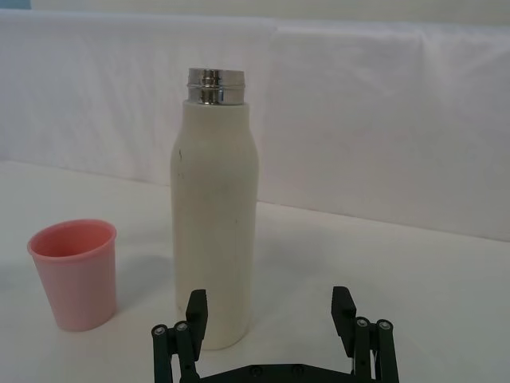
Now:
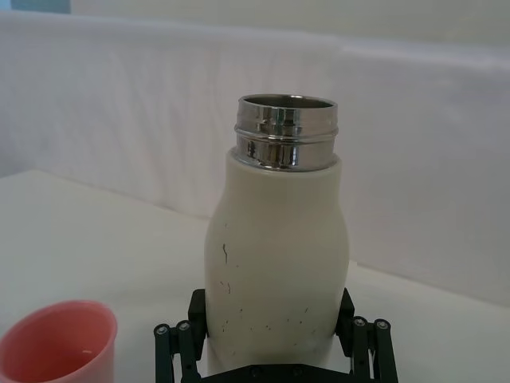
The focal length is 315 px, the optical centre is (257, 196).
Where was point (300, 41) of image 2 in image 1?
[244, 25]
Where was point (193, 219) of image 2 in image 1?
[166, 188]
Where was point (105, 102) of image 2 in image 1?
[78, 89]
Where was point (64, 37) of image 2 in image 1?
[34, 31]
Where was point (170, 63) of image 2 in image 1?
[136, 49]
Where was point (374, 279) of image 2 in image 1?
[322, 220]
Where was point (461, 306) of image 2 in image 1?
[390, 232]
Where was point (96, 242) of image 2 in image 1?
[81, 209]
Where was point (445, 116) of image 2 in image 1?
[361, 78]
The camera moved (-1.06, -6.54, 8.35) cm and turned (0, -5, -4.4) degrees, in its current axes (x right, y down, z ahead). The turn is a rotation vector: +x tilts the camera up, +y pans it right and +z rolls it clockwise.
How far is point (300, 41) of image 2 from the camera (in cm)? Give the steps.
In image 1: (244, 25)
Lens distortion: small
Corrected for the turn = (244, 25) rotated by (0, 5, 4.4) degrees = (285, 25)
Shift in y = 25 - 41 = -16 px
Pixels from centre = 25 - 196 = -171 px
Depth = (focal length × move down - pixels from centre × move ahead) / shift = (315 × (-6.54) - (-171) × 8.35) / (-16) = (-2060.1 - (-1427.85)) / (-16) = -632.25 / (-16) = 39.5 cm
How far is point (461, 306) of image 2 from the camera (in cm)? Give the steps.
In image 1: (390, 232)
Lens distortion: small
Corrected for the turn = (390, 232) rotated by (0, 5, 4.4) degrees = (420, 245)
Shift in y = 245 - 306 = -61 px
Pixels from centre = 245 - 196 = 49 px
Depth = (focal length × move down - pixels from centre × move ahead) / shift = (315 × (-6.54) - 49 × 8.35) / (-61) = (-2060.1 - 409.15) / (-61) = -2469.25 / (-61) = 40.5 cm
